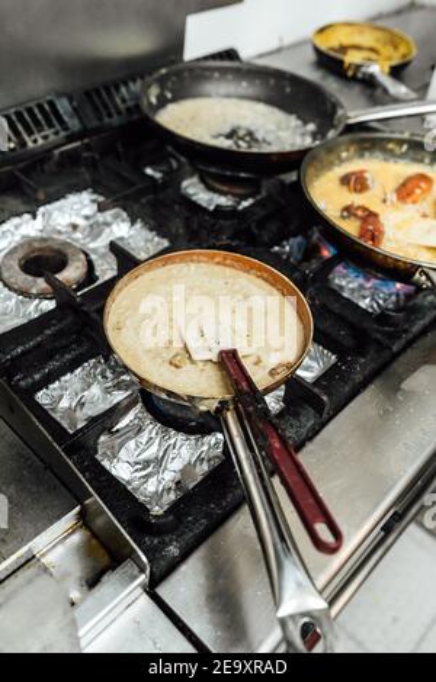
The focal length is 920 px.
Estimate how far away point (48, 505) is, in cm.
99.2
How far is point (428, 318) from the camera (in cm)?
125.1
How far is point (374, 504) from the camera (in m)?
1.033
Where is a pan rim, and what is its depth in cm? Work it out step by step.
Pixel: (205, 398)
Endpoints: (103, 318), (313, 334)
Span in pixels = √((313 − 103)² + (334 − 318)²) = 211 px
Real span ≈ 21.2 cm
Distance from the camera = focal length × real span ÷ span in pixels = 920 × 21.2 ÷ 211 = 92.4 cm
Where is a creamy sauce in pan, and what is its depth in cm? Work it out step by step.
Pixel: (170, 317)
Endpoints: (106, 321), (304, 335)
Span in pixels = √((304 − 106)² + (335 − 321)²) = 198 px
Real span ≈ 22.7 cm
Distance from the camera = focal length × real span ÷ span in pixels = 920 × 22.7 ÷ 198 = 105.5 cm
